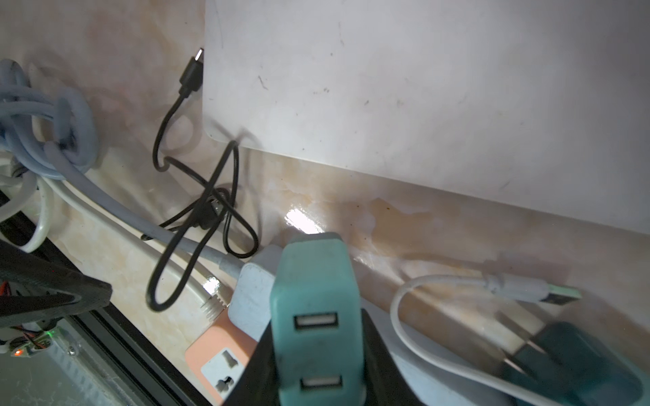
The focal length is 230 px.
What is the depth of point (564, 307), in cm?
10.9
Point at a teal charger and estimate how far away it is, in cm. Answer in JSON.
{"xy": [317, 329], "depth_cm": 6.8}
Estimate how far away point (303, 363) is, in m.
0.069
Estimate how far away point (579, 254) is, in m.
0.103
